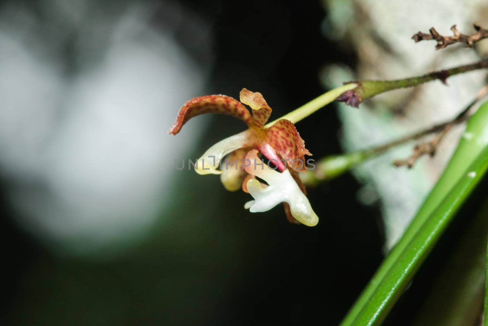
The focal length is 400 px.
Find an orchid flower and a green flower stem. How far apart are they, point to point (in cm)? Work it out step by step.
Orchid flower: pixel (247, 154), depth: about 3.7 cm
Green flower stem: pixel (314, 104), depth: about 3.5 cm
Offset across the image: about 0.7 cm
Depth offset = 3.7 - 3.5 = 0.2 cm
Distance = sqrt(offset across the image^2 + depth offset^2) = sqrt(0.7^2 + 0.2^2) = 0.7 cm
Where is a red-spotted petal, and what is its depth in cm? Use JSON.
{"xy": [209, 108], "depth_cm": 3.4}
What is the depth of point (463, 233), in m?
0.036
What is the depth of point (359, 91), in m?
0.035
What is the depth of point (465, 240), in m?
0.036
